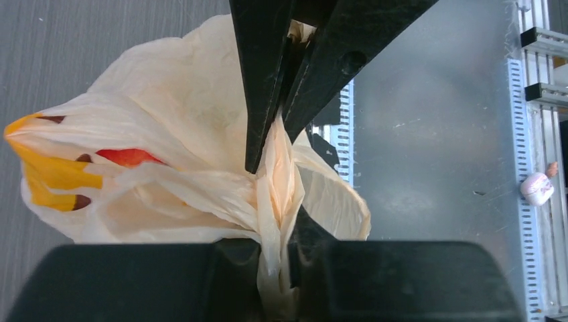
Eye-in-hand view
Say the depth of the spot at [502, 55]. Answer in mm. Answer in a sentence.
The distance between the lens and the spot at [502, 55] is 557 mm.
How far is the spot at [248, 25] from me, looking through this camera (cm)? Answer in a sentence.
Measured from the camera, the spot at [248, 25] is 8.4 cm away.
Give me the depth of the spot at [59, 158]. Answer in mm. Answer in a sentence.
The depth of the spot at [59, 158] is 118 mm.
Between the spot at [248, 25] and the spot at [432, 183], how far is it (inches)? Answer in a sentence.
A straight line from the spot at [432, 183] to the spot at [248, 25] would be 18.6 in long.
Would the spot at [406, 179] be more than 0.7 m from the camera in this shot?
No
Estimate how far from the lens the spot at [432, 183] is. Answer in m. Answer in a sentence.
Seen from the camera, the spot at [432, 183] lies at a depth of 0.474 m.
